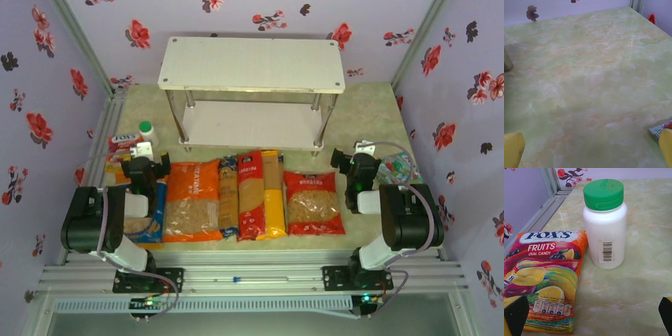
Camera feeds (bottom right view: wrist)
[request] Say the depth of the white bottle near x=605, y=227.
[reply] 14.0 centimetres
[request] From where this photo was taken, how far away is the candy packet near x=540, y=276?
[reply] 16.7 centimetres
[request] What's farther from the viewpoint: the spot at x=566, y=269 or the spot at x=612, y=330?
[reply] the spot at x=566, y=269
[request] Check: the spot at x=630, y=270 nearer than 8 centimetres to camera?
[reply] nope
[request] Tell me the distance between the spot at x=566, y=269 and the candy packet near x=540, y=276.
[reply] 3.2 centimetres
